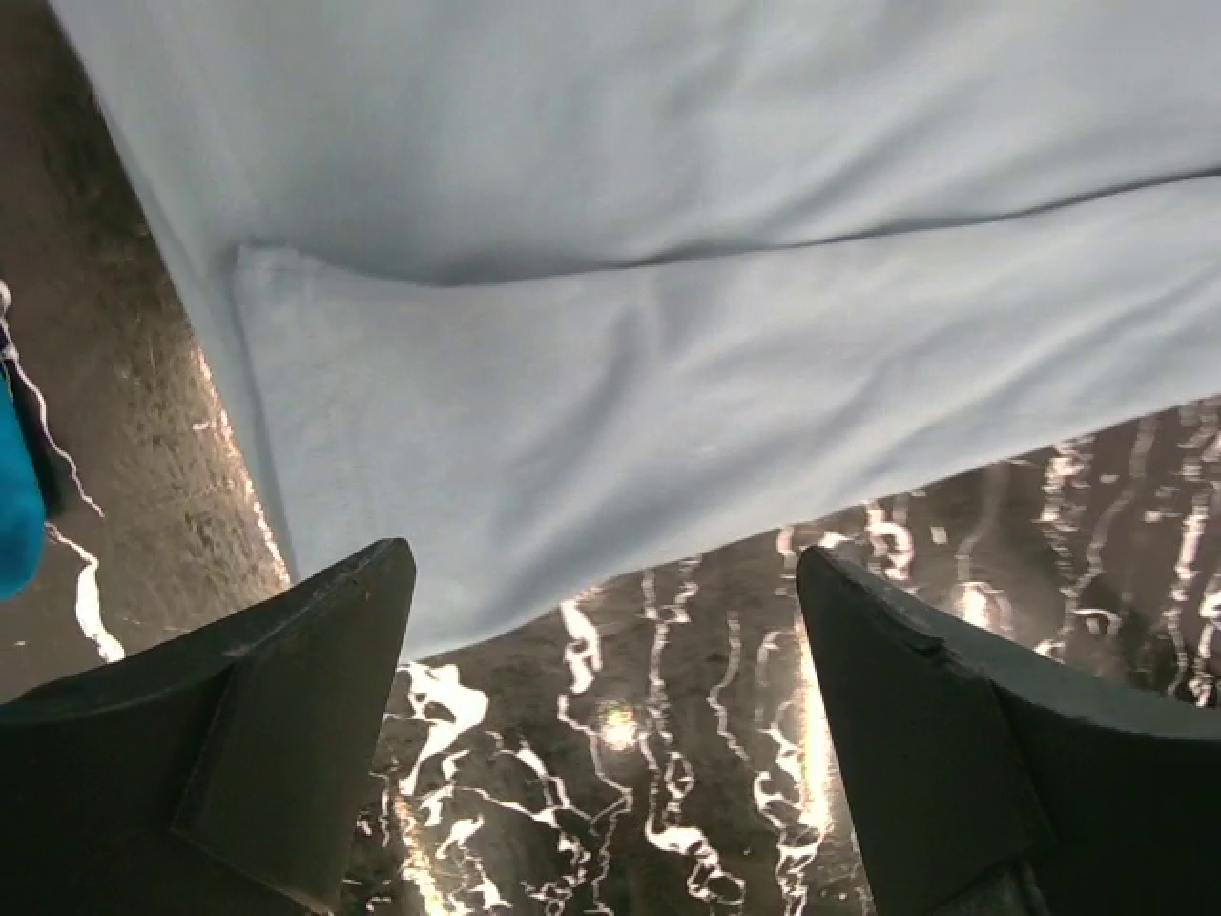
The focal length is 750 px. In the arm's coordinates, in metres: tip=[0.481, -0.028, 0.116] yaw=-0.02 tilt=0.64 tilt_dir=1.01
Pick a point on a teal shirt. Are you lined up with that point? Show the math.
Teal shirt: pixel (16, 497)
Spot straight below the gripper: (495, 431)
Offset right in the image ≈ -0.126 m
Offset up in the image ≈ -0.005 m
Image right, in the arm's axes = (cos(yaw), sin(yaw)) = (cos(-0.02), sin(-0.02)) = (1.000, -0.020)
Image up, in the arm's axes = (-sin(yaw), cos(yaw)) = (0.020, 1.000)
Move = offset right × image right + offset up × image up = -0.126 × (1.000, -0.020) + (-0.005) × (0.020, 1.000) = (-0.126, -0.002) m
New position = tip + move = (0.481, -0.028) + (-0.126, -0.002) = (0.355, -0.030) m
Length of the move = √((-0.126)² + (-0.002)²) = 0.126 m
Lined up (within 0.02 m)? 0.126 ≥ 0.02, so no
